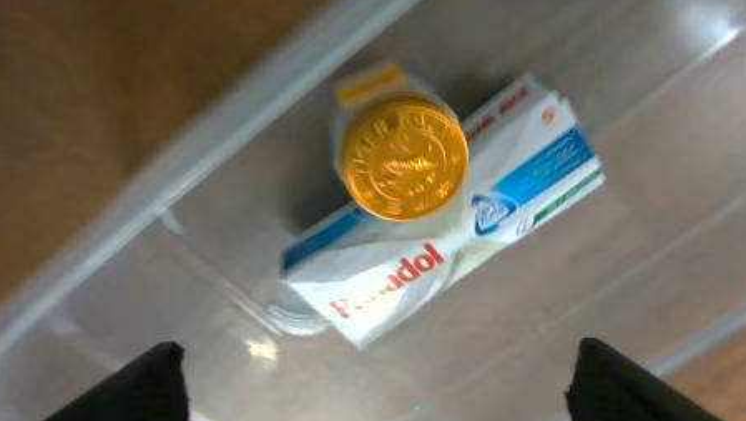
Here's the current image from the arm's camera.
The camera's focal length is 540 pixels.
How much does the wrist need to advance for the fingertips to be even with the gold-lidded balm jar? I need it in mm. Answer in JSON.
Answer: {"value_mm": 80}
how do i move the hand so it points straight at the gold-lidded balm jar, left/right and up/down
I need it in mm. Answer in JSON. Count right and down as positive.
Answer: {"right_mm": 6, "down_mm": -5}
